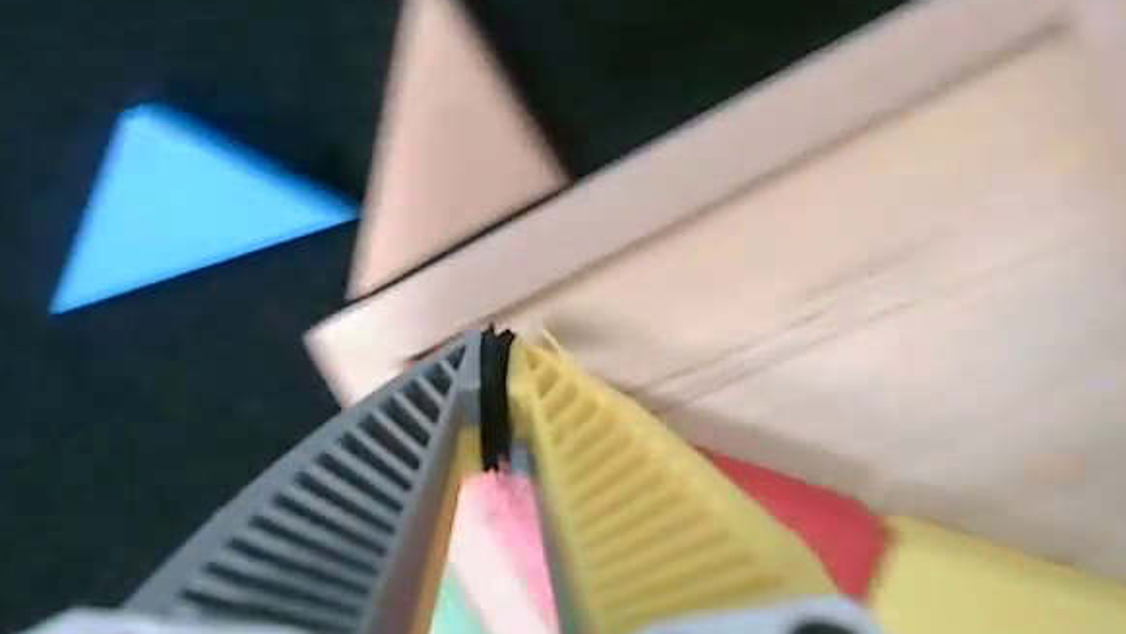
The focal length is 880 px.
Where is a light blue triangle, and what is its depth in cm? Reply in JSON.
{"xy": [181, 204], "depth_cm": 11.7}
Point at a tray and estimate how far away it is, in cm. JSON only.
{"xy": [946, 218], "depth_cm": 11.5}
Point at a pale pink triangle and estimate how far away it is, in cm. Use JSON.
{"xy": [446, 142], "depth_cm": 11.2}
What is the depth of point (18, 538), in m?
0.14
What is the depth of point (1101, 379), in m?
0.12
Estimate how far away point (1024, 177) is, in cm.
11.3
